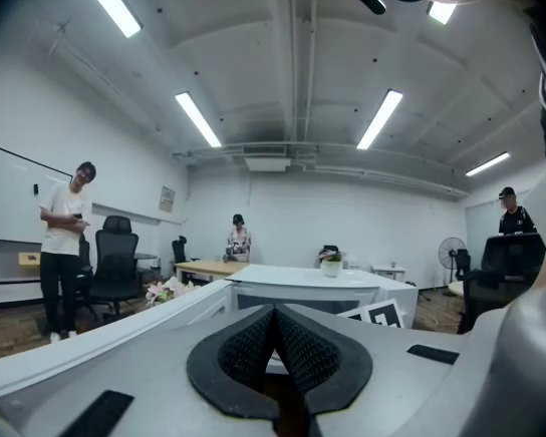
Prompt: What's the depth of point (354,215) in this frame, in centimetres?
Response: roughly 341.4 centimetres

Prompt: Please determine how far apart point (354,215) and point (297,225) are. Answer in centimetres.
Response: roughly 141.3 centimetres

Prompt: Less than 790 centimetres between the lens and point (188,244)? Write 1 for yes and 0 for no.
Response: 1

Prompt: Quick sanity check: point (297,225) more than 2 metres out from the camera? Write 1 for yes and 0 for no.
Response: 1

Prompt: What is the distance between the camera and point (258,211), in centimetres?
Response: roughly 363.9 centimetres

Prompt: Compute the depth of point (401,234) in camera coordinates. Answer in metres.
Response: roughly 3.202 metres

